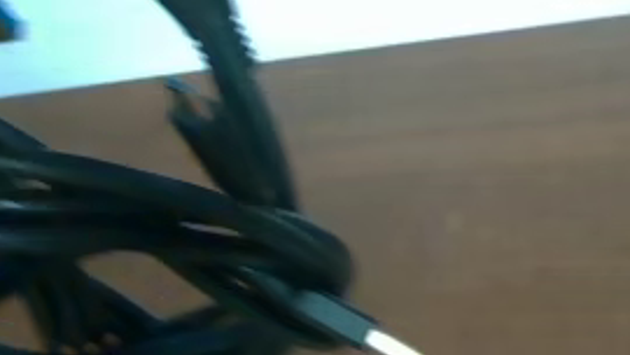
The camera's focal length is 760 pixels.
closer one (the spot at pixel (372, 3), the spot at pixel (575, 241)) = spot at pixel (575, 241)
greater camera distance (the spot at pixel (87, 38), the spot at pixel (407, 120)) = spot at pixel (87, 38)
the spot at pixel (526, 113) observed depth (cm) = 57.8
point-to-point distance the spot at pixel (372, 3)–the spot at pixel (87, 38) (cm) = 27.6
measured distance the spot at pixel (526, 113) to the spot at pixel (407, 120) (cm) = 9.6
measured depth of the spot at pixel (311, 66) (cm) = 69.6
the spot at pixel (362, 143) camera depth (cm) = 61.3
